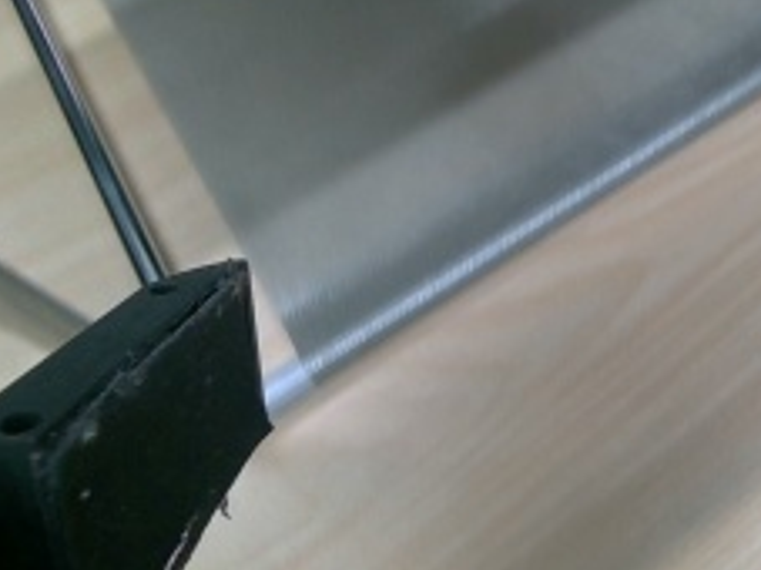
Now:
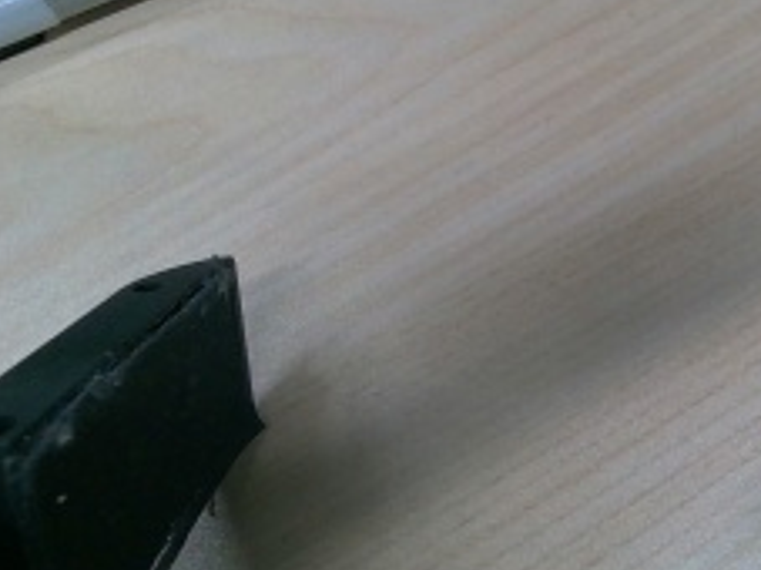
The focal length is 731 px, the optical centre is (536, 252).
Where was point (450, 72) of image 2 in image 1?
[534, 398]
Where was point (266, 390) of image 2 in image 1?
out of view
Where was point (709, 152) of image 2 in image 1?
[679, 439]
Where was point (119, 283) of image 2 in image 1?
[379, 544]
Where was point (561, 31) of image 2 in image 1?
[593, 365]
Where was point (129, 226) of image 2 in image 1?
[377, 509]
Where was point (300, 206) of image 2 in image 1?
[464, 490]
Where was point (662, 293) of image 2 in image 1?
[659, 528]
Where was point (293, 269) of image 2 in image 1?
[467, 529]
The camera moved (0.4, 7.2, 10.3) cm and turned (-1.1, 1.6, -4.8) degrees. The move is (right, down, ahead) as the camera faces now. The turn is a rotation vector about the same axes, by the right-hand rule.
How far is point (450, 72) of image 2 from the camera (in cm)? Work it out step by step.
Same point in image 1: (534, 398)
Lens distortion: small
Without the rotation = (534, 398) rotated by (1.1, -1.6, 4.8) degrees = (502, 382)
Parallax in y = 382 - 72 = 310 px
Pixels from centre = 382 - 252 = 130 px
Depth = (focal length × move down - pixels from centre × move ahead) / parallax = (731 × 7.2 - 130 × 10.3) / 310 = (5263.2 - 1339) / 310 = 3924.2 / 310 = 12.7 cm
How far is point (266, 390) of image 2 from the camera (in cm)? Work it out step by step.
Same point in image 1: out of view, so can't triangulate
Estimated depth ≈ 10.2 cm
